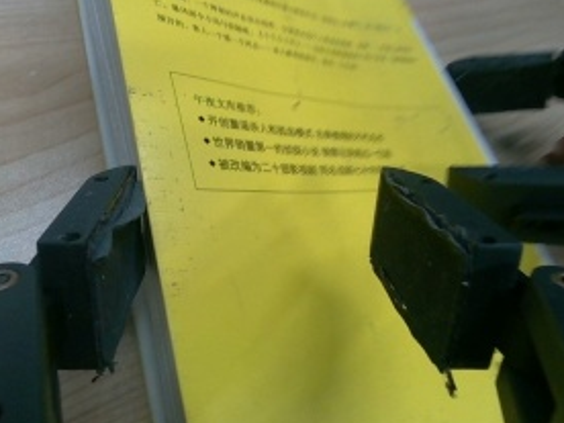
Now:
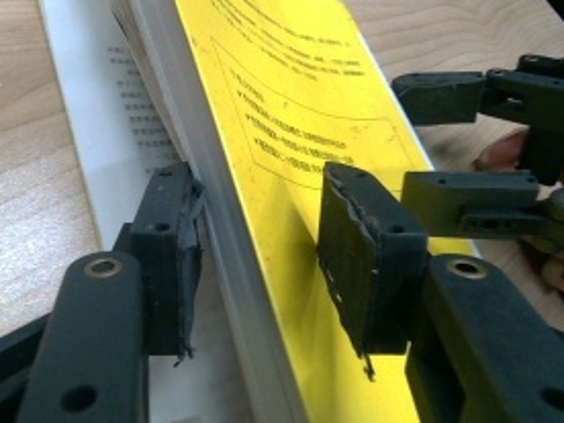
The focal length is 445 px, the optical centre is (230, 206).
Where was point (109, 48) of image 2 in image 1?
hidden
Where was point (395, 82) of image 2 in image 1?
[450, 68]
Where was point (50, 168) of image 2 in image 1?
[75, 152]
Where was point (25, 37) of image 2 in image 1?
[61, 29]
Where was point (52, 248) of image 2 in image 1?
hidden
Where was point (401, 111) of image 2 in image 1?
[458, 99]
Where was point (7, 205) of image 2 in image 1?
[29, 186]
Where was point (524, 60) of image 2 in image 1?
out of view
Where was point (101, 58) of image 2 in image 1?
hidden
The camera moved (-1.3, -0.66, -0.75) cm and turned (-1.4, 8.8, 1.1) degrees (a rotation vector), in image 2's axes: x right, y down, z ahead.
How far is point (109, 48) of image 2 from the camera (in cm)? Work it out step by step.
In image 1: hidden, so can't triangulate
Depth ≈ 15.7 cm
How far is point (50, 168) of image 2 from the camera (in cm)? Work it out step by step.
In image 1: (75, 152)
Lens distortion: small
Corrected for the turn = (75, 152) rotated by (1.4, -8.8, -1.1) degrees = (-9, 141)
Disparity in x = -9 − 50 = -59 px
Pixels from centre = -9 − 230 = -239 px
Depth = (focal length × move right − pixels from centre × move ahead) / disparity = (445 × (-1.3) − (-239) × (-0.75)) / (-59) = (-578.5 − 179.25) / (-59) = -757.75 / (-59) = 12.8 cm
